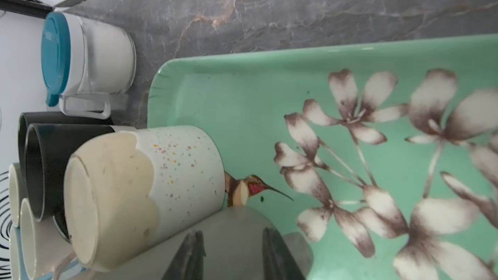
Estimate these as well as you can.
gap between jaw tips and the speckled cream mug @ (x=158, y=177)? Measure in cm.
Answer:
7.4 cm
